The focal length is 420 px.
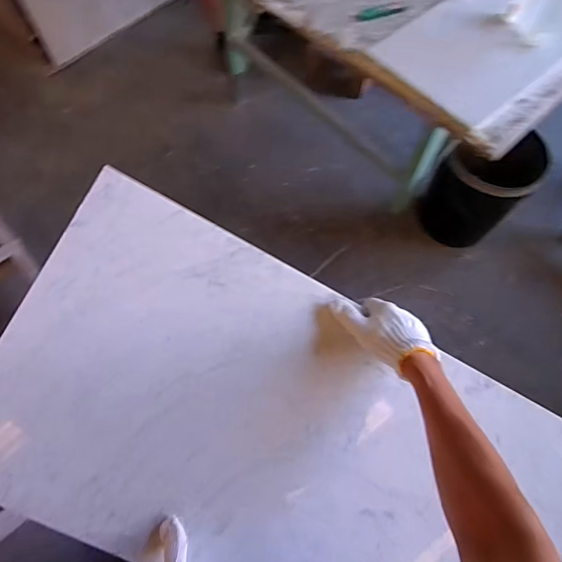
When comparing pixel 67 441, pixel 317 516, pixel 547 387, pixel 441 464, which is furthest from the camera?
pixel 547 387

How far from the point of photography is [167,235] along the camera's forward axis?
0.521m

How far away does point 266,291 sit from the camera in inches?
21.27

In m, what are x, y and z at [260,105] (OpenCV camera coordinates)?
(-0.092, -0.735, 1.842)

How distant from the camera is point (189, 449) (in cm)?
49.6

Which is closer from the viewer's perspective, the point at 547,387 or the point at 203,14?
the point at 547,387

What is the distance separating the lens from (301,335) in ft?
1.793

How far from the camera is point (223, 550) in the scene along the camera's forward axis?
1.588ft

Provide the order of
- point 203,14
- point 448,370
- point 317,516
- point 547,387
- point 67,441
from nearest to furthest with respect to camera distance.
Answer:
point 67,441
point 317,516
point 448,370
point 547,387
point 203,14

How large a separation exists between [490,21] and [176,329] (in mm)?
1062

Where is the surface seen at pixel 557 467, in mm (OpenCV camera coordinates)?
(387, 263, 594)

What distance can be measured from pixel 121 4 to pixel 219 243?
7.526 ft

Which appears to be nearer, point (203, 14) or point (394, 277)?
point (394, 277)

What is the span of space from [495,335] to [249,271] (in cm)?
123.8

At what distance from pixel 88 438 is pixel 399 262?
1340 millimetres

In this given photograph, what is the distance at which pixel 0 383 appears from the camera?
456mm

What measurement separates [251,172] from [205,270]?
1310 millimetres

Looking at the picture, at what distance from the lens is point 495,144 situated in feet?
2.951

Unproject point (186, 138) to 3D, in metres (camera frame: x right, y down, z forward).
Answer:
(-0.400, -0.592, 1.799)

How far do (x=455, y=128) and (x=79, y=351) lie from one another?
85.0 cm

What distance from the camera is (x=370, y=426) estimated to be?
543 mm

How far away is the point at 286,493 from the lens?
0.514m

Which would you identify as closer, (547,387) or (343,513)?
(343,513)
